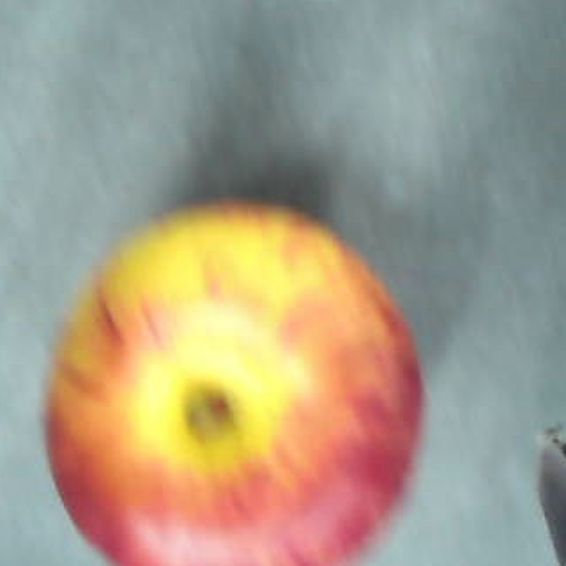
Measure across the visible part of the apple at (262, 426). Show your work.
Real span ≈ 7.0 cm
Edges: (78, 300), (388, 513)
Span in pixels = √((388 - 78)² + (513 - 300)²) = 376 px
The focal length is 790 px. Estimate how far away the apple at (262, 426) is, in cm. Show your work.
Distance from the camera = focal length × real span / span in pixels = 790 × 7.0 / 376 = 14.7 cm
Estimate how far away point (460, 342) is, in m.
0.20
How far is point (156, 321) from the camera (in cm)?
13.8
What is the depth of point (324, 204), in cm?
19.9
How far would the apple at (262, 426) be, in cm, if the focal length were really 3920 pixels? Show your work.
Distance from the camera = focal length × real span / span in pixels = 3920 × 7.0 / 376 = 73.0 cm
